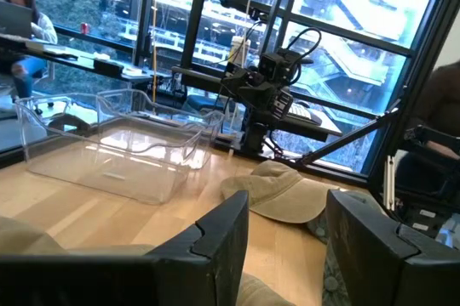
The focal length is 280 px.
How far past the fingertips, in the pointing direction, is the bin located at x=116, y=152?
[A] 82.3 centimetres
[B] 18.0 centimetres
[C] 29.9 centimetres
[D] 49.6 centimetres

[C] 29.9 centimetres

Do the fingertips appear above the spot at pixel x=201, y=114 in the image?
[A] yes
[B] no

[B] no

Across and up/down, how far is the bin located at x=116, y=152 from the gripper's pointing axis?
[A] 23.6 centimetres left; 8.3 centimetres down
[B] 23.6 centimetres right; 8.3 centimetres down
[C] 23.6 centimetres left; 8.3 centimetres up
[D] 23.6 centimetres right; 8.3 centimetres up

[A] 23.6 centimetres left; 8.3 centimetres down

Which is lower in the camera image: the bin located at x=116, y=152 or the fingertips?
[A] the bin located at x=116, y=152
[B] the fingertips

[B] the fingertips

